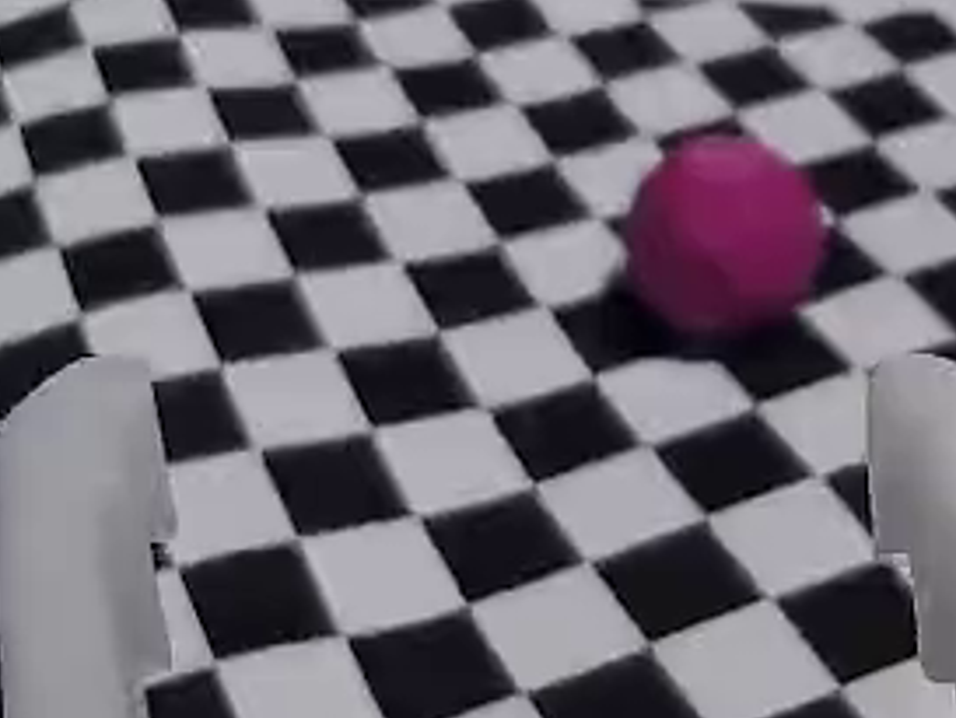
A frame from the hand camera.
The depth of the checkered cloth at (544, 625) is 0.273 metres.
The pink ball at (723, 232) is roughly 0.033 metres across.
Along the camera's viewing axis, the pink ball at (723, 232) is 0.314 metres out.
